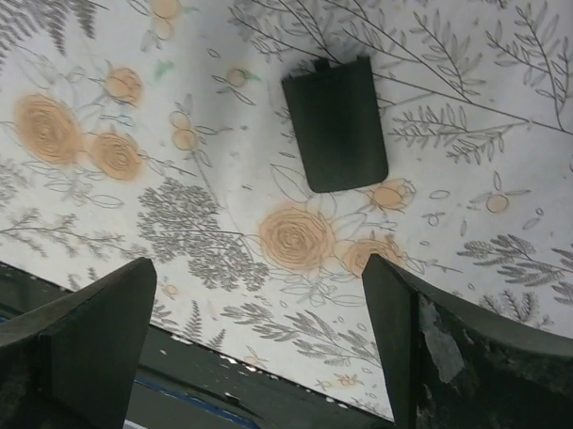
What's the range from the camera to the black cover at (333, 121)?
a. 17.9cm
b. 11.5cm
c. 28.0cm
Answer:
a.
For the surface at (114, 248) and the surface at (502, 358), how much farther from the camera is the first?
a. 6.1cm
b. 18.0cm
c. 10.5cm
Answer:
b.
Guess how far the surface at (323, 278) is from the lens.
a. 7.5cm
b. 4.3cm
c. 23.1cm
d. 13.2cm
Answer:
c.
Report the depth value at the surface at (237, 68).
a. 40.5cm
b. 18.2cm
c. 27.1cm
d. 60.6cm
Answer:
b.
